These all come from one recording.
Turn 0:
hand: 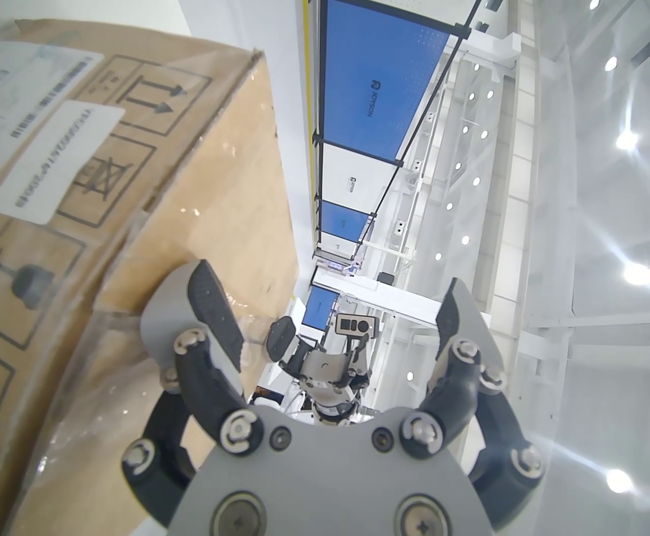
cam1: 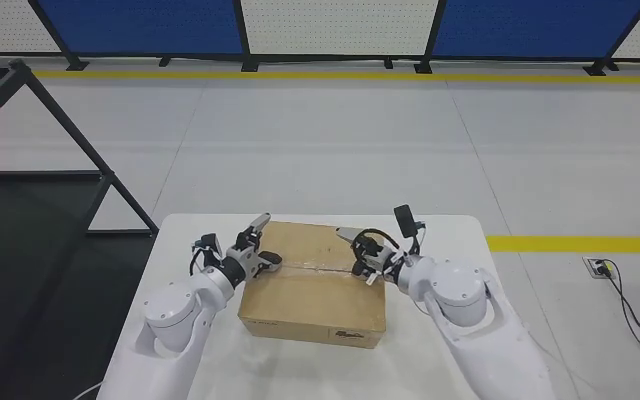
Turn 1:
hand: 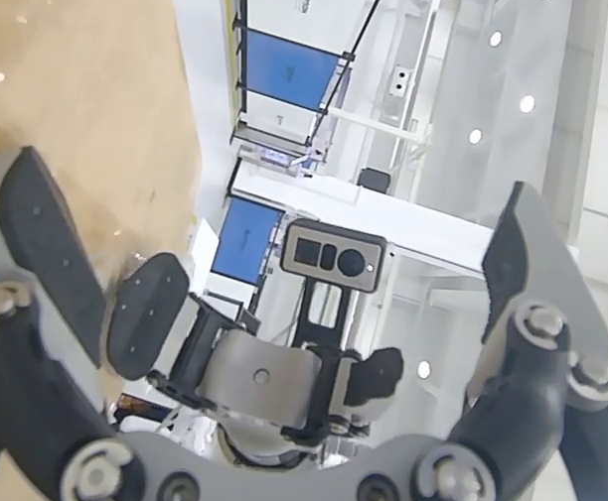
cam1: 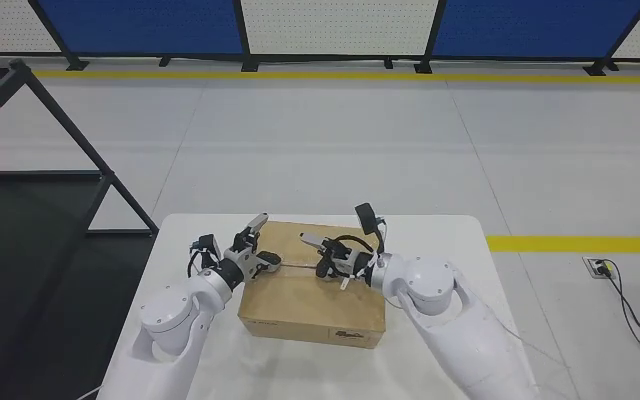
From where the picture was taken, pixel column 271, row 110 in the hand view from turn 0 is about 0.12 m away.
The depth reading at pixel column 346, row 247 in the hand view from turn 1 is 0.31 m.
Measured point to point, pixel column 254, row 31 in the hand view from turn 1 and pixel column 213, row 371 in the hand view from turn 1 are 4.18 m apart.
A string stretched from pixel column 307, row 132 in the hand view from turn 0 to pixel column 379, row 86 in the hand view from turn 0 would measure 0.90 m.
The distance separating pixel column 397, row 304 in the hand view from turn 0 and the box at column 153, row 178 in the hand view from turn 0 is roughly 6.53 m.
